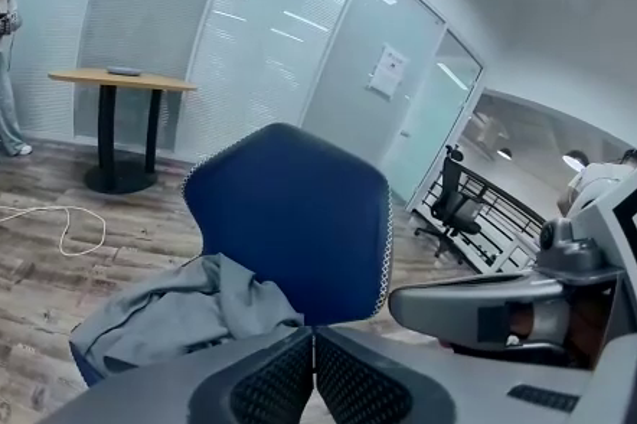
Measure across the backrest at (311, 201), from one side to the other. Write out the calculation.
Physical span: about 31.0 cm
Edges: (259, 278), (345, 152)
Apparent span = sqrt((345 - 259)^2 + (278 - 152)^2) = 153 px
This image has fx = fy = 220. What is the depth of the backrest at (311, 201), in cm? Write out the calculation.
Depth = focal length * physical span / apparent span = 220 * 31.0 / 153 = 44.6 cm
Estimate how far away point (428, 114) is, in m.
2.45
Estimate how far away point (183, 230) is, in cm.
117.2
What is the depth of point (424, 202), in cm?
314.2
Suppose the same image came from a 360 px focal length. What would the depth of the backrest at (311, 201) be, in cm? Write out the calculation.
Depth = focal length * physical span / apparent span = 360 * 31.0 / 153 = 72.9 cm
